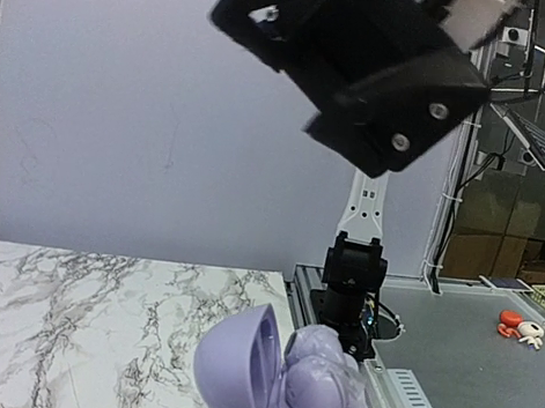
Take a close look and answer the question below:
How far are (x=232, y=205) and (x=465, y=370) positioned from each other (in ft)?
1.678

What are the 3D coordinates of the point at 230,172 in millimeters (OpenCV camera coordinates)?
(-79, -59, 742)

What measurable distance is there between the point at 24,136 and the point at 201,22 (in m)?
0.427

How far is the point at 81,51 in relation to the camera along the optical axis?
66.7cm

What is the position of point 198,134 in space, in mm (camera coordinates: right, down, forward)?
(-140, -130, 721)

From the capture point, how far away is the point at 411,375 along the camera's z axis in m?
0.474

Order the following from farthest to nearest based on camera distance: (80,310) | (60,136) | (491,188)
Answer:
(491,188) > (60,136) > (80,310)

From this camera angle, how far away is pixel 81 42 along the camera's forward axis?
663mm

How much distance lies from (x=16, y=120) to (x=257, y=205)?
544 millimetres

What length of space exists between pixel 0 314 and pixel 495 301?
93.1 centimetres

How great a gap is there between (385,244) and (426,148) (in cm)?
65.7

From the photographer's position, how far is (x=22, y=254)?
645mm

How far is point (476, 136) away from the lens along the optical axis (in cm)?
71.5

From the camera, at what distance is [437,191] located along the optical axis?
2.518 ft

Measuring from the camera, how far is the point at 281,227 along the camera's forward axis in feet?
2.538

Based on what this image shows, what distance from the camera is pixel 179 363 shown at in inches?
17.46

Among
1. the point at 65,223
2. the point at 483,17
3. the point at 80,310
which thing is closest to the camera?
the point at 483,17

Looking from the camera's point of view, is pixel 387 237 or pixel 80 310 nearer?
pixel 80 310

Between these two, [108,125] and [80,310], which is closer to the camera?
[80,310]

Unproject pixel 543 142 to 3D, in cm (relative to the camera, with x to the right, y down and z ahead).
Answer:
(55.5, -14.1, 67.0)

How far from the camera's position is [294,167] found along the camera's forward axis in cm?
74.4

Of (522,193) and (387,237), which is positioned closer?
(387,237)

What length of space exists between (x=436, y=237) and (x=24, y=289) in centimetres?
79.4
